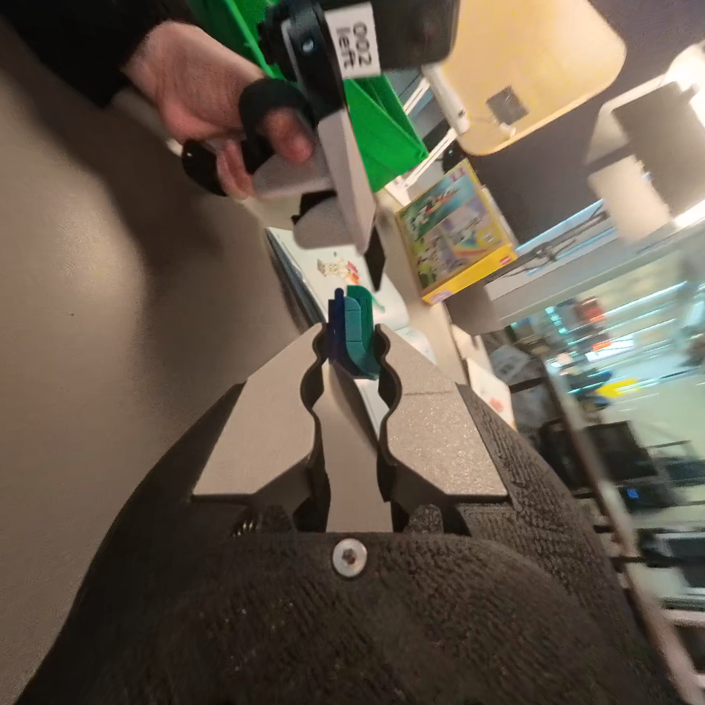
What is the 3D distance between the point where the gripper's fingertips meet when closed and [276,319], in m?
0.092

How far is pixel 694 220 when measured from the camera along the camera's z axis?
413mm

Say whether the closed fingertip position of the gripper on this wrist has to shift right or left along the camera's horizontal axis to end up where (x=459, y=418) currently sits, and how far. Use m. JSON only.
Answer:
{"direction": "right", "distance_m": 0.030}

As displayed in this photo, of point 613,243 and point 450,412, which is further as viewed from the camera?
point 613,243

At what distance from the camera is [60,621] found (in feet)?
0.317

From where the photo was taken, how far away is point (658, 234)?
61.5cm

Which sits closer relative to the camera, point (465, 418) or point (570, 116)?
point (465, 418)

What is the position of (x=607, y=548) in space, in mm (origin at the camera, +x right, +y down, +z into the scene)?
(3533, 2709, 4098)

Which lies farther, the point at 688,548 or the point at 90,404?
the point at 688,548

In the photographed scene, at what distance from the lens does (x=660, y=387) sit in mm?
4534

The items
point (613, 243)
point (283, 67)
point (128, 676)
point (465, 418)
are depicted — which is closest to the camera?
point (128, 676)

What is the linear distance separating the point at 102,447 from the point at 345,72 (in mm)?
270

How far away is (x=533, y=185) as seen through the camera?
69.00 inches

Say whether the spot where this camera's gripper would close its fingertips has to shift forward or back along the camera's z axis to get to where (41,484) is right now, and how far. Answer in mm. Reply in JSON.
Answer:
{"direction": "back", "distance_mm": 48}

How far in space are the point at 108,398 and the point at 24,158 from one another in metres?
0.127

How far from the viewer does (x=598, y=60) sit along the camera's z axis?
1.455ft

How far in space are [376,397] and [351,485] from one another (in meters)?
0.079

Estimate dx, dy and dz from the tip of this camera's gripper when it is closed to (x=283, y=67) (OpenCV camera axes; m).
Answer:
(-0.047, -0.181, 0.048)

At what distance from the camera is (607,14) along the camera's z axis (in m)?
1.148

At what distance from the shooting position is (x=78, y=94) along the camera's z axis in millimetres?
182

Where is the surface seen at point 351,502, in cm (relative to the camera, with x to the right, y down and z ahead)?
(-0.1, 10.5, 20.6)

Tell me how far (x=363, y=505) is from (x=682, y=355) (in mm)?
6615

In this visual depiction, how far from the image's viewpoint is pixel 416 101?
2.029 ft

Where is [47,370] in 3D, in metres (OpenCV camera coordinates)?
(-0.122, 0.007, 0.119)

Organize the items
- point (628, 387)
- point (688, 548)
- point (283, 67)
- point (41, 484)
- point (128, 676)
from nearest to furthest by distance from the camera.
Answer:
point (128, 676), point (41, 484), point (283, 67), point (688, 548), point (628, 387)

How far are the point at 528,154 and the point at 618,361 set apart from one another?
5.003m

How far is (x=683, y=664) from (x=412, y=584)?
108.49 inches
